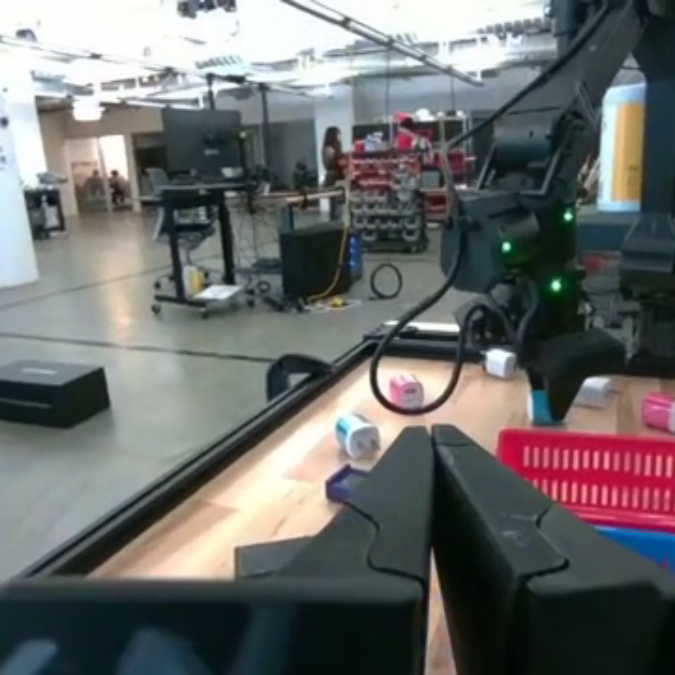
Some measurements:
<question>Judging by the image, how wide do you think the monitor @ (x=205, y=150) is (feet)?</question>
<answer>approximately 1.5 ft</answer>
<question>Tell me how far into the scene the monitor @ (x=205, y=150) sits, measured from the camera. Measure in feet.</question>
<answer>approximately 12.5 ft</answer>
<question>Depth estimate for the red basket @ (x=634, y=480), please. Measure in feet.</question>
<answer>approximately 1.4 ft</answer>
